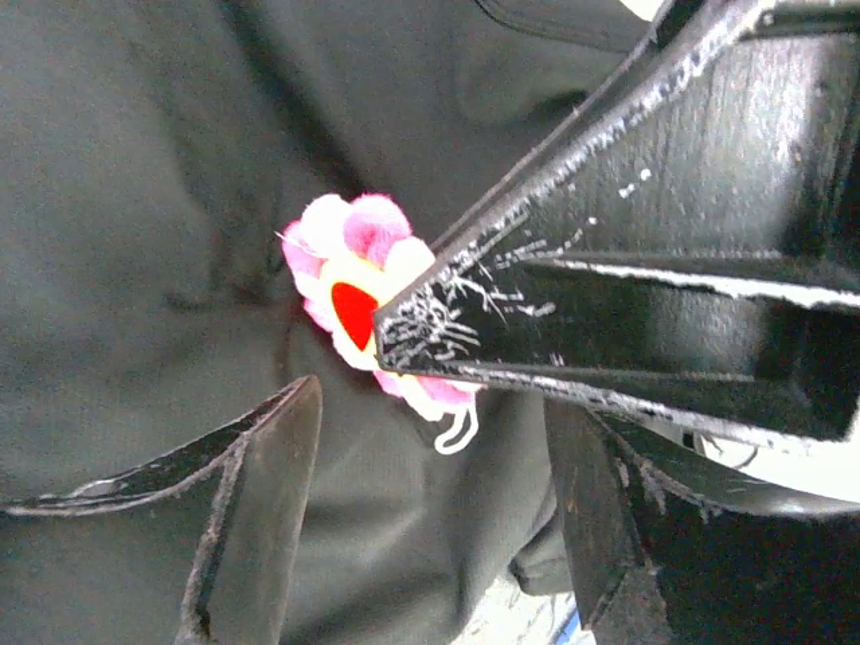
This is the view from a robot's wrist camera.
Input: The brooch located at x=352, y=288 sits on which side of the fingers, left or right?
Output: Left.
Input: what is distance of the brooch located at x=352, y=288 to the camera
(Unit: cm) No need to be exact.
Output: 14 centimetres.
